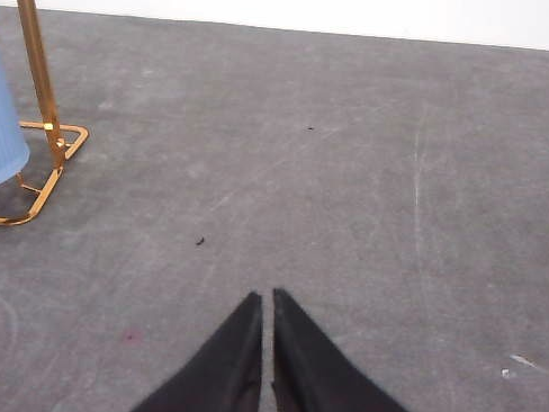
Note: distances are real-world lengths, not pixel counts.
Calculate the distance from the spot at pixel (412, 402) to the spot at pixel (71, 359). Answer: Straight-line distance, the spot at pixel (412, 402) to the spot at pixel (71, 359): 15.7cm.
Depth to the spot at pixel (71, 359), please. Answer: From where the picture was taken, the spot at pixel (71, 359) is about 23.9cm away.
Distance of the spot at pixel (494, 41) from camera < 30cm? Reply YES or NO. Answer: NO
